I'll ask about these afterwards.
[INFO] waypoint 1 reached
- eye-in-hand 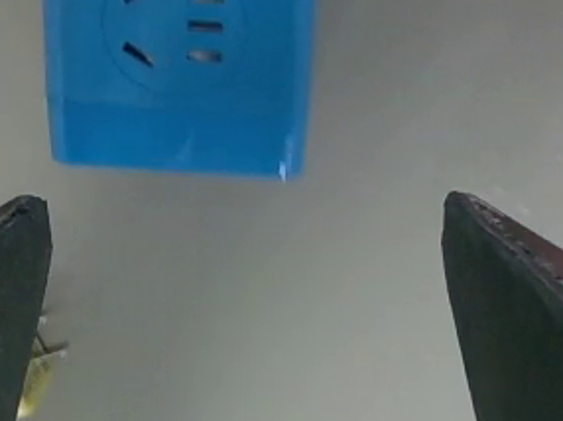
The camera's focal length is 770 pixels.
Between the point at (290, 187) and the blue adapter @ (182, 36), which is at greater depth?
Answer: The point at (290, 187)
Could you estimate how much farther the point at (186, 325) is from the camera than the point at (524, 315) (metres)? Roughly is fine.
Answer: 0.15 metres
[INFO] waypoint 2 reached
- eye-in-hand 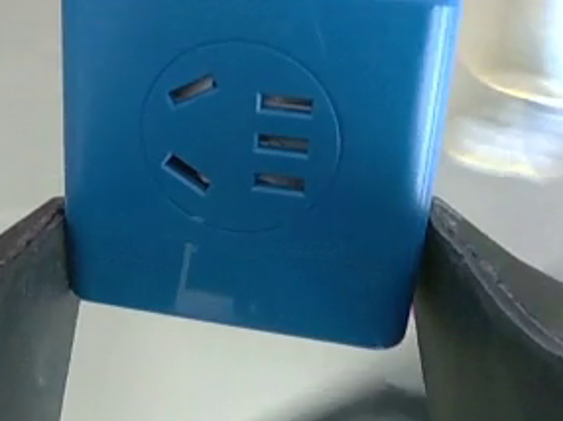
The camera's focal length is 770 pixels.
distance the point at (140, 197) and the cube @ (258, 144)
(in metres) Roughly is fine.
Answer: 0.02 metres
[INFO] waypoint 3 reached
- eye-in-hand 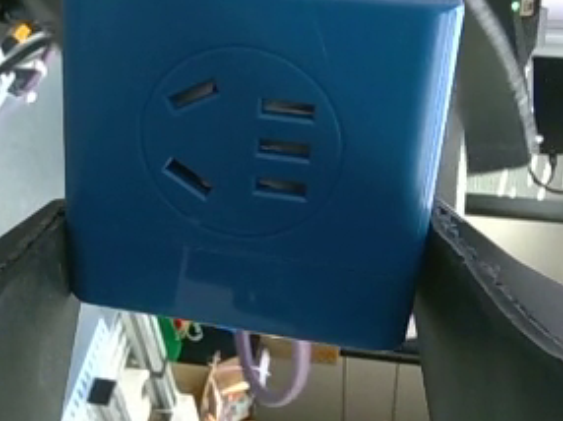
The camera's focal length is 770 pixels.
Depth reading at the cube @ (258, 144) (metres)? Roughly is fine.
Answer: 0.12 metres
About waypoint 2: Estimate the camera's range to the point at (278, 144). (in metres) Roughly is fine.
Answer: 0.12 metres
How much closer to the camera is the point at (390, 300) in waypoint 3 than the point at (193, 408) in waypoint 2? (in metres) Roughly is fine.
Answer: 0.32 metres
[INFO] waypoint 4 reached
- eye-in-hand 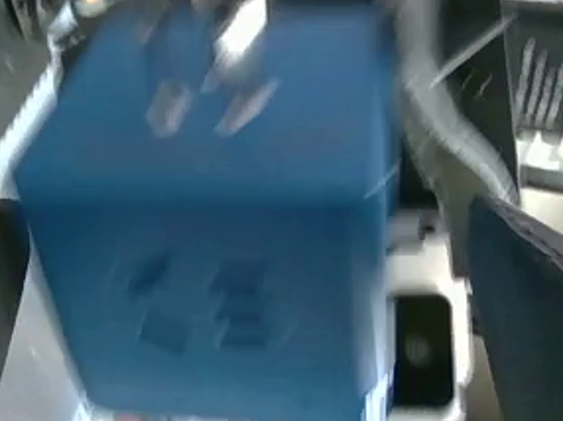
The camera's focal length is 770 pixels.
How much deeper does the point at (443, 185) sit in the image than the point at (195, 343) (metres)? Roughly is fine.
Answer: 0.07 metres
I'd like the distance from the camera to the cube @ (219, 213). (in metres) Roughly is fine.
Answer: 0.12 metres
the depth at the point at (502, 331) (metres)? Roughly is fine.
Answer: 0.13 metres
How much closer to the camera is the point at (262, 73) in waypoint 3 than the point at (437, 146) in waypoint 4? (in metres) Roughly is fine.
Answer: 0.07 metres
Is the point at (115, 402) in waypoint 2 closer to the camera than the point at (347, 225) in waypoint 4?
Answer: No
